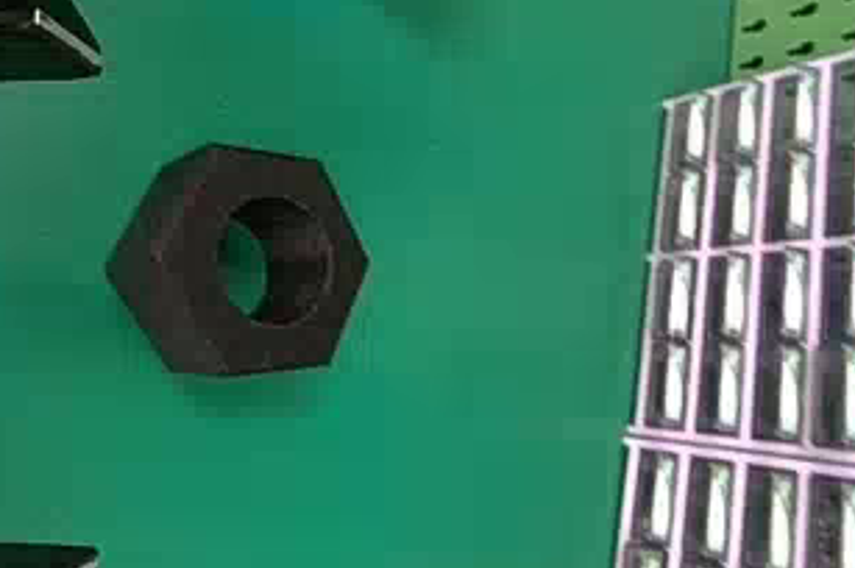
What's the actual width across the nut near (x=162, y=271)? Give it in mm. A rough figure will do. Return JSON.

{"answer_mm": 101}

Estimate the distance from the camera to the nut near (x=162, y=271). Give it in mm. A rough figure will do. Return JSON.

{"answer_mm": 202}

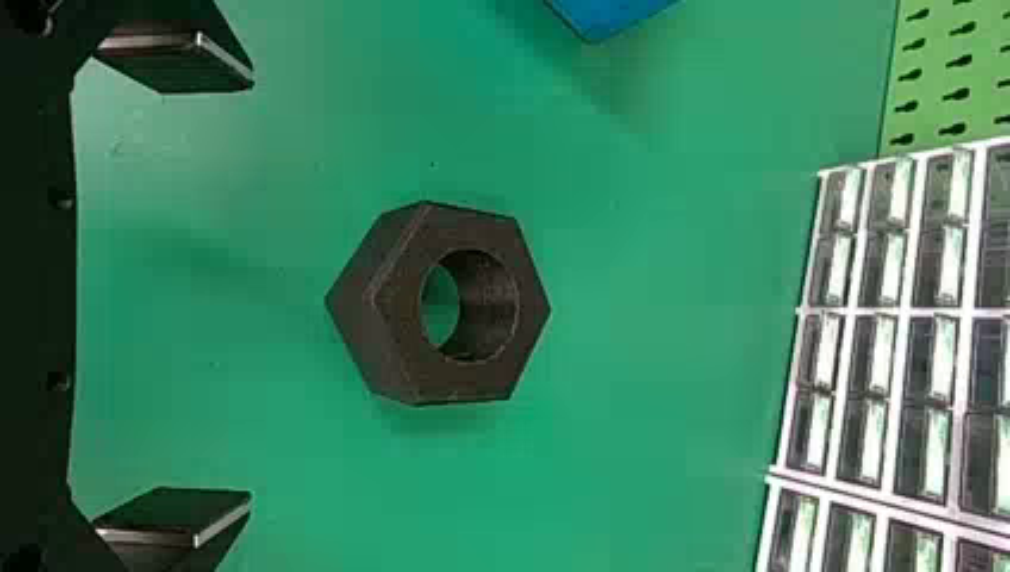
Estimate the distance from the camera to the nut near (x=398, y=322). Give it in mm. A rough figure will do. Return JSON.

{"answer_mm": 202}

